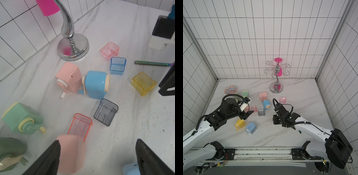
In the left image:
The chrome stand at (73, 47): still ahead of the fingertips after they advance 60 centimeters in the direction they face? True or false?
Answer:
False.
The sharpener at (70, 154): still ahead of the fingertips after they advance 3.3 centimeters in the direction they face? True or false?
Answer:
True.
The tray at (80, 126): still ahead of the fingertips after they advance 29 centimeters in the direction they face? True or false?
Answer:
False.
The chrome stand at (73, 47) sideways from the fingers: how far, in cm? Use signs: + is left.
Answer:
8.9
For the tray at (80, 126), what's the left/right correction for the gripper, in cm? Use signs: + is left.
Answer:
4.1
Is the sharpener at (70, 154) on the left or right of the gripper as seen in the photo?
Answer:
left
